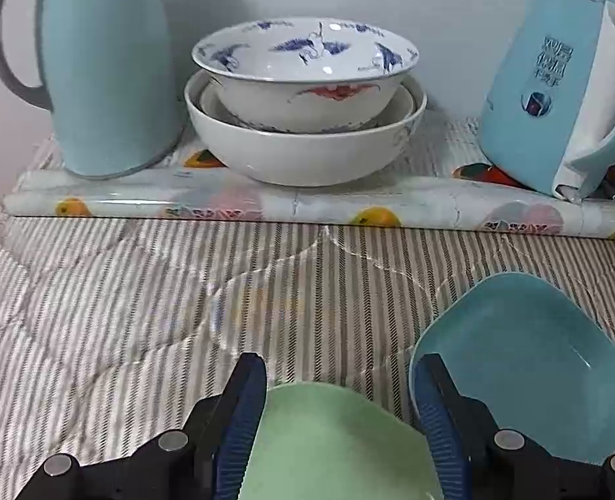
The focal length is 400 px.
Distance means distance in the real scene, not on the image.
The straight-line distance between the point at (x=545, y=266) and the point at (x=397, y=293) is 0.136 metres.
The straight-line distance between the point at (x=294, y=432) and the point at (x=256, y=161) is 0.174 metres.
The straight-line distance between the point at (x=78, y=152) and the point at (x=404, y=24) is 0.342 metres.
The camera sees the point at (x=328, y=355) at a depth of 0.239 metres.
